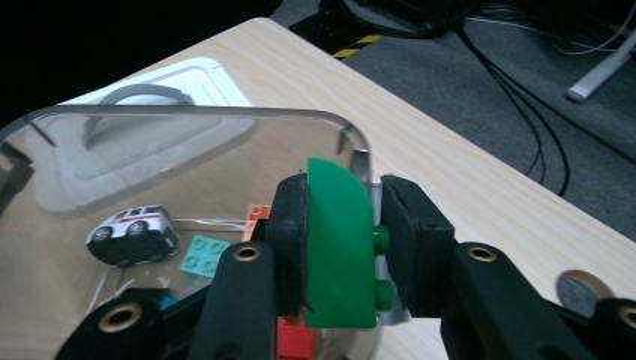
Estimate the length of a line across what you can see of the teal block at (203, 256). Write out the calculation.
Real size: about 3.0 cm
Edges: (196, 273), (212, 239)
Apparent size = sqrt((212 - 196)^2 + (273 - 239)^2) = 38 px
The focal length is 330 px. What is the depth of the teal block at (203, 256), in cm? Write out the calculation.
Distance from the camera = focal length * real size / apparent size = 330 * 3.0 / 38 = 26.1 cm
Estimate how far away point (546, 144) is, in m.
1.208
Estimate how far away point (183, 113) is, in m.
0.220
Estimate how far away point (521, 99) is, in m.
1.345
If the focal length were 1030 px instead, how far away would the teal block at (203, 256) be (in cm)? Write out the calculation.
Distance from the camera = focal length * real size / apparent size = 1030 * 3.0 / 38 = 81.3 cm
